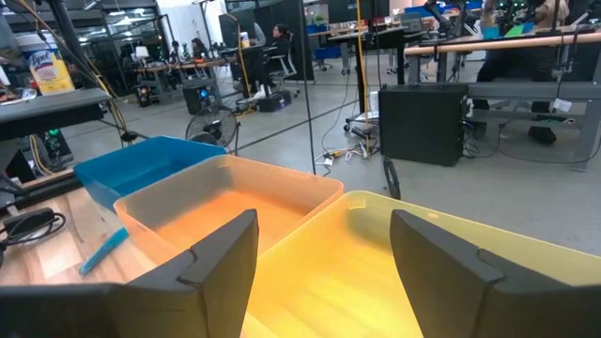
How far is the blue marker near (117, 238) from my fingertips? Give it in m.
0.429m
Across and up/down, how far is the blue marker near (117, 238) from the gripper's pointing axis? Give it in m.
0.269m to the left, then 0.188m down
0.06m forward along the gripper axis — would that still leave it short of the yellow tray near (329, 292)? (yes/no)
Yes
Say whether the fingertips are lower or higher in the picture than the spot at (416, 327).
Higher
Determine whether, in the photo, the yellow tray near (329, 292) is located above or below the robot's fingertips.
Below
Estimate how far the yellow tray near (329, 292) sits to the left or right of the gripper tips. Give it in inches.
0.8in to the right
